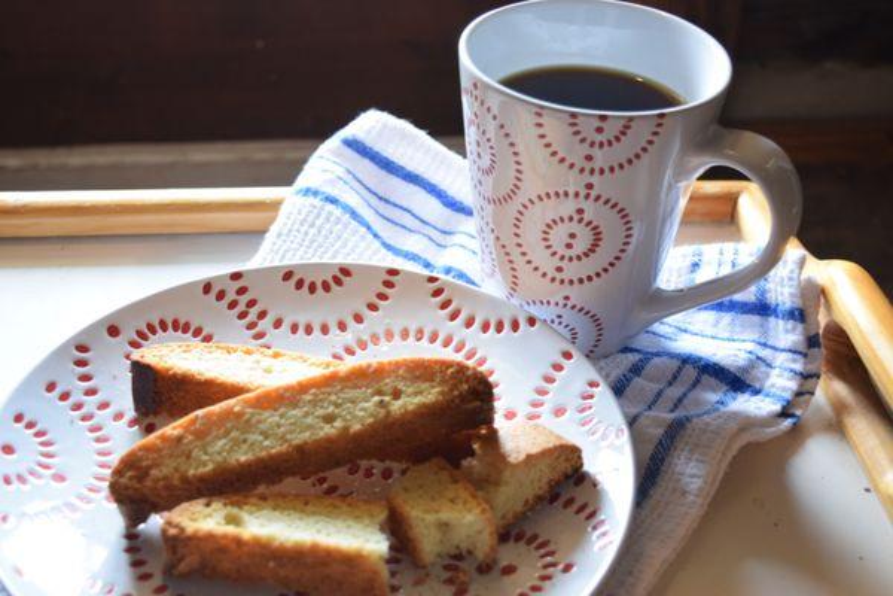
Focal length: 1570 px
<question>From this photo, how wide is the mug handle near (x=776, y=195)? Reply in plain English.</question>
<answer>The mug handle near (x=776, y=195) has a width of 4.1 cm.</answer>
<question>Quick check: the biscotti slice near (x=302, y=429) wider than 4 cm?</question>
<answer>No</answer>
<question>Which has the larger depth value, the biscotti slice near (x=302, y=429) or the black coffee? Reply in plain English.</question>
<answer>Between the biscotti slice near (x=302, y=429) and the black coffee, the more distant from the lens is the black coffee.</answer>
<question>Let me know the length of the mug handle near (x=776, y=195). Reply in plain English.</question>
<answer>The maximum extent of the mug handle near (x=776, y=195) is roughly 7.6 cm.</answer>
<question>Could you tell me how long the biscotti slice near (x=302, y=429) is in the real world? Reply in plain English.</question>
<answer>From one end to the other, the biscotti slice near (x=302, y=429) is roughly 12.1 cm.</answer>
